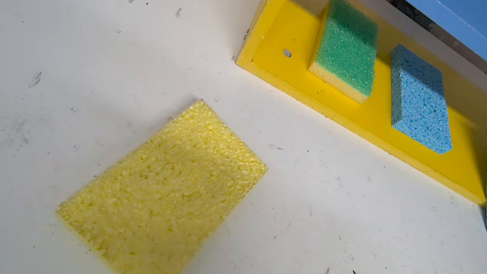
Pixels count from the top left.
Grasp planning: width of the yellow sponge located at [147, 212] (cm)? 7.2 cm
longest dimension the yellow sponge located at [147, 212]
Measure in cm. 11.7 cm
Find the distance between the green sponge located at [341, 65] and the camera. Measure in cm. 32.4 cm
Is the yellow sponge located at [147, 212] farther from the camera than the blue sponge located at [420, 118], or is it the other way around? The blue sponge
